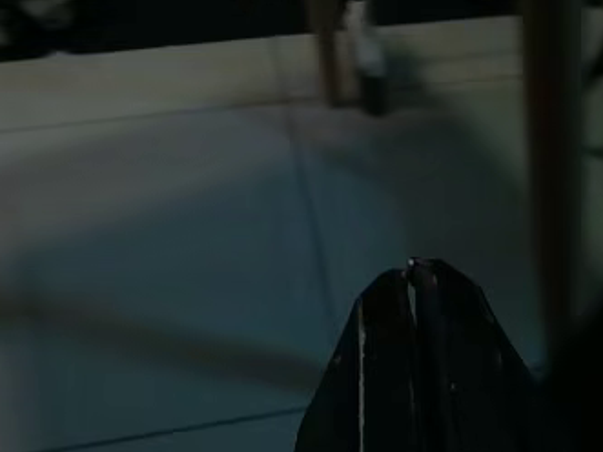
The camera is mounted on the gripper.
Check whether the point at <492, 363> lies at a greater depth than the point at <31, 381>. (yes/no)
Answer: no
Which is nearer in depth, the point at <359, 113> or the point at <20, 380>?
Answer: That would be the point at <20, 380>.
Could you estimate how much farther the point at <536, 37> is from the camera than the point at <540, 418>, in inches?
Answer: 15.4 inches, approximately.
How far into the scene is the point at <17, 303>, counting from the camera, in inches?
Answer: About 38.3 inches.
